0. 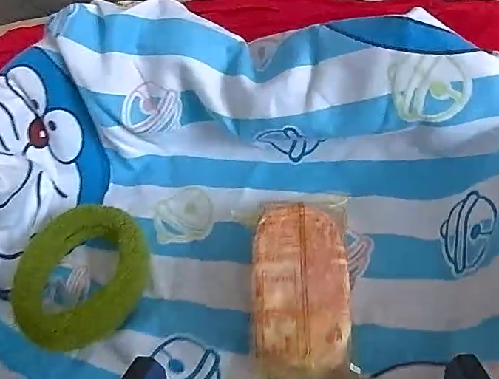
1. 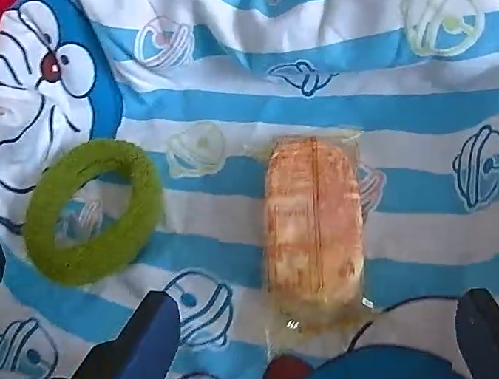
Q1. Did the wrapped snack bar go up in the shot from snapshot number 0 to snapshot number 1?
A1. Yes

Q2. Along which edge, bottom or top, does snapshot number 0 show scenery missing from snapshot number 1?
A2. Top

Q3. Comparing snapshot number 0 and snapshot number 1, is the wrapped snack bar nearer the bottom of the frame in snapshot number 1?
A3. No

